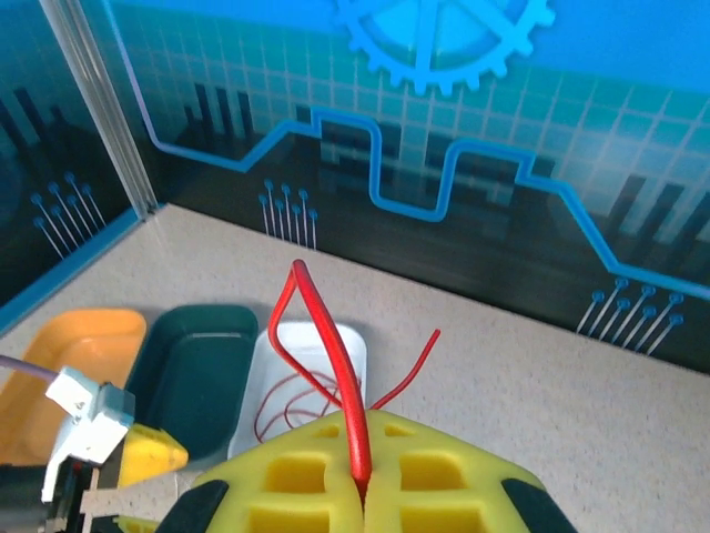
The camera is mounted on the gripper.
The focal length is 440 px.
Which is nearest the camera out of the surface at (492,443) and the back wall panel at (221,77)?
the surface at (492,443)
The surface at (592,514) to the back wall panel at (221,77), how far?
817 millimetres
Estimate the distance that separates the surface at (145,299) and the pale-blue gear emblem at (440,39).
634 millimetres
